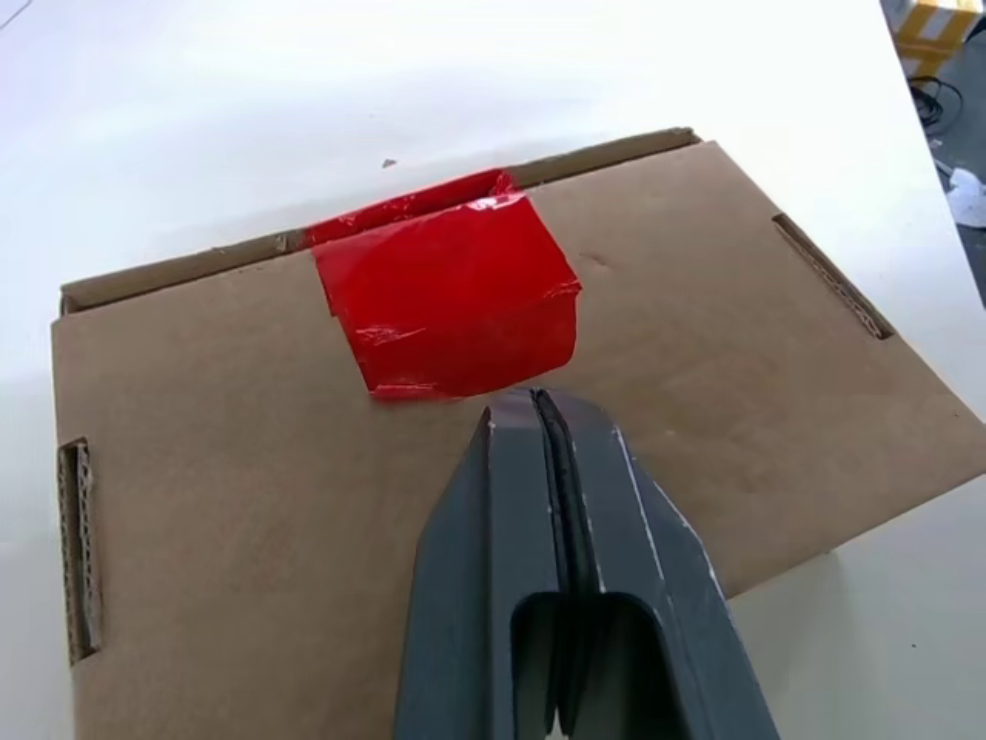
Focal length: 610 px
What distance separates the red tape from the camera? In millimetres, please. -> The camera is 112 mm from the red tape.
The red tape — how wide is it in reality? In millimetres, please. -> 45 mm
